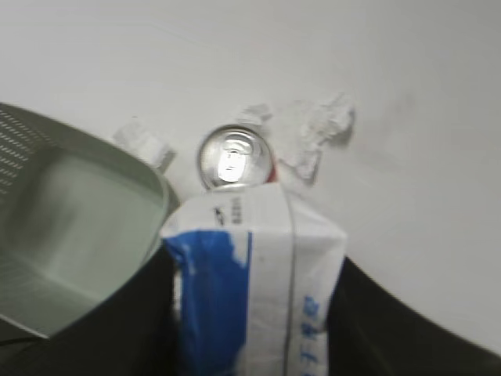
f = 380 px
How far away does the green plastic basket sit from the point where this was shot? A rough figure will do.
418 millimetres
